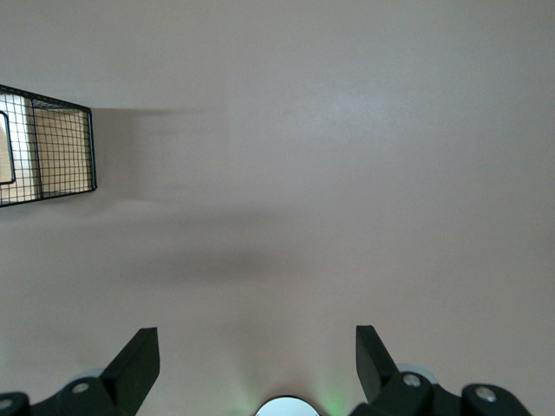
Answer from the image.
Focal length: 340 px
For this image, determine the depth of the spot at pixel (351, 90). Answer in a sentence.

Measured from the camera, the spot at pixel (351, 90) is 24.1 inches away.

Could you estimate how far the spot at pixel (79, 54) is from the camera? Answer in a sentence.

Looking through the camera, the spot at pixel (79, 54) is about 24.3 inches away.

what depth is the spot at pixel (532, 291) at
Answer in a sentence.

Seen from the camera, the spot at pixel (532, 291) lies at a depth of 26.0 inches.

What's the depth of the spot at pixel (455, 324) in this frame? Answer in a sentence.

The picture puts the spot at pixel (455, 324) at a depth of 26.7 inches.

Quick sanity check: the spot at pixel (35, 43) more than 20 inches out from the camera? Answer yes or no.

Yes.

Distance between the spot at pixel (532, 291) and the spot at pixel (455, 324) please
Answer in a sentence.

The spot at pixel (455, 324) lies at a distance from the spot at pixel (532, 291) of about 6.4 inches.

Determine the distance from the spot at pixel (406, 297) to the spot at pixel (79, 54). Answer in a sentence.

A string stretched from the spot at pixel (406, 297) to the spot at pixel (79, 54) would measure 30.8 inches.

